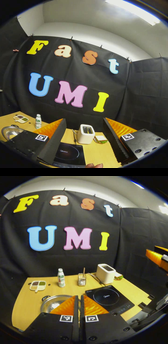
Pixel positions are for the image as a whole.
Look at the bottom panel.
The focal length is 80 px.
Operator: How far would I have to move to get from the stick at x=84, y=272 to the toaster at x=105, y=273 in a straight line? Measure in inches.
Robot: about 8.5in
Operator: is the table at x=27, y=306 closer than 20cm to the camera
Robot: no
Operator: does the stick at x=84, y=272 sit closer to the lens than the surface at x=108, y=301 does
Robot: no
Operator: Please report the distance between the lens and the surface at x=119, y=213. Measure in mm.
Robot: about 1014mm
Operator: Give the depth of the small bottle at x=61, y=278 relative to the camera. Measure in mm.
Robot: about 622mm
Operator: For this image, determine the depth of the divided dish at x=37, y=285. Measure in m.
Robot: about 0.586m
